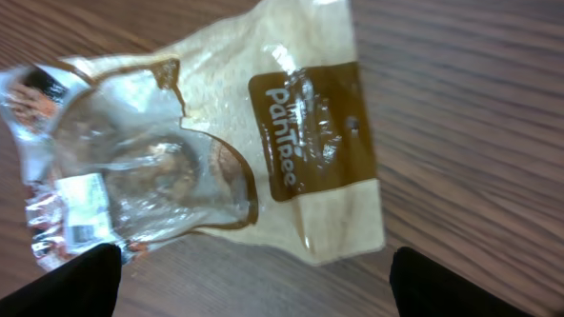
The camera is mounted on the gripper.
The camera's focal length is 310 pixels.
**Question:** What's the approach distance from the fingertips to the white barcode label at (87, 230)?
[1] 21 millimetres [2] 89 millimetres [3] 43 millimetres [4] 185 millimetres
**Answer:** [2] 89 millimetres

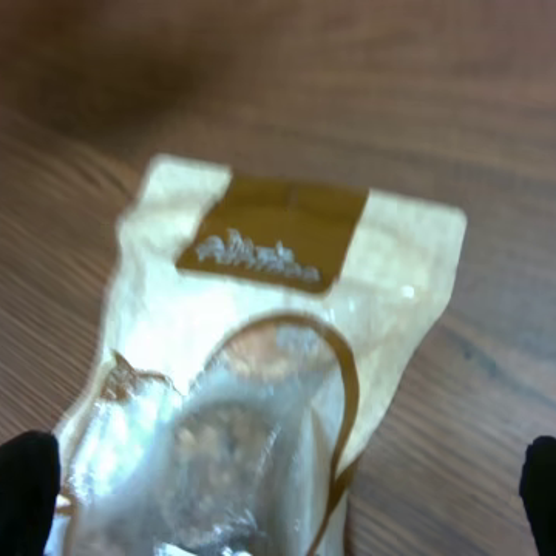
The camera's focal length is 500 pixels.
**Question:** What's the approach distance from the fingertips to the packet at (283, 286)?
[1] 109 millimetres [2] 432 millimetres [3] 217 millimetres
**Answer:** [1] 109 millimetres

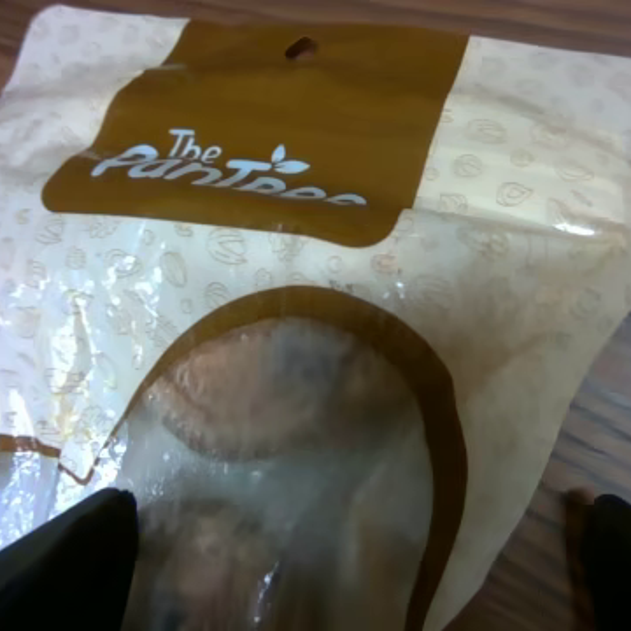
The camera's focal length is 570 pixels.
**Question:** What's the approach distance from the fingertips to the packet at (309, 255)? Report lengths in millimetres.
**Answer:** 19 millimetres

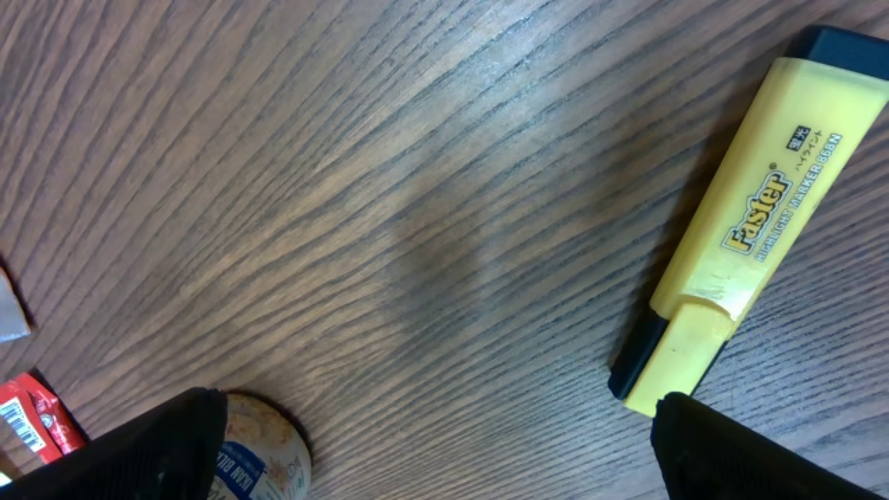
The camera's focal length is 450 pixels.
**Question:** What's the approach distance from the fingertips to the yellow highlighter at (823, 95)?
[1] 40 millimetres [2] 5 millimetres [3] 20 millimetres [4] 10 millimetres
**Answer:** [1] 40 millimetres

